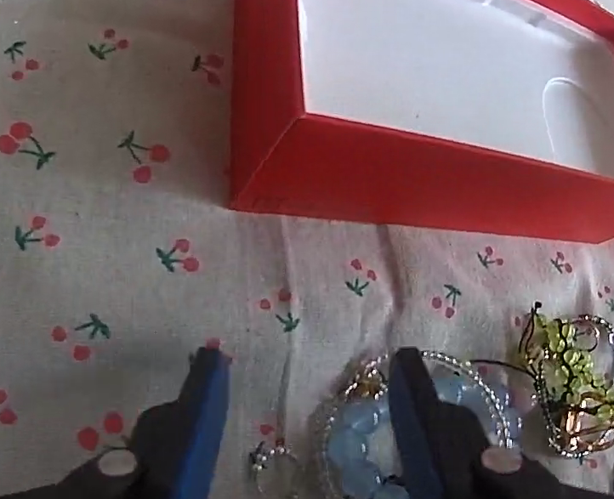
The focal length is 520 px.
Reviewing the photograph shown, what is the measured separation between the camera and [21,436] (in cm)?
11.2

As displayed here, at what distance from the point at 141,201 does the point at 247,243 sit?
0.033 meters

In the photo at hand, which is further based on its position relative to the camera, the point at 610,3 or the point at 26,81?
the point at 610,3

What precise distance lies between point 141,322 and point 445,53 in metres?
0.127

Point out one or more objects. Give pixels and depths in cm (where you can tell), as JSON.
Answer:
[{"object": "red box", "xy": [463, 201], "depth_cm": 15.6}, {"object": "pale blue bead bracelet", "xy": [361, 450]}, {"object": "small ring", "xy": [274, 467]}]

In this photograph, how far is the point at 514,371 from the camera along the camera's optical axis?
17.8 cm

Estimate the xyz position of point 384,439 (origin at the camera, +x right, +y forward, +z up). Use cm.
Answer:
(2.4, 15.1, -5.8)

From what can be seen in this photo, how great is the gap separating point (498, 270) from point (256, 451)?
0.110 m

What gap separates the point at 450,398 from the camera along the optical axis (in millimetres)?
162

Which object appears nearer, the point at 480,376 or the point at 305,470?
the point at 305,470

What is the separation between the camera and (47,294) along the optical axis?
123 mm

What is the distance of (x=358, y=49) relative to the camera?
147mm

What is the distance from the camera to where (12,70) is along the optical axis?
13.3cm

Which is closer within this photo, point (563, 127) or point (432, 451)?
point (432, 451)

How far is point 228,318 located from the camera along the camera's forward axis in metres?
0.142

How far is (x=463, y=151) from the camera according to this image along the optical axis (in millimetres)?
123

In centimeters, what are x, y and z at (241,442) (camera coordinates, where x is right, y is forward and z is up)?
(-1.8, 13.6, -5.3)

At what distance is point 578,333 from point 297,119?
0.159 meters
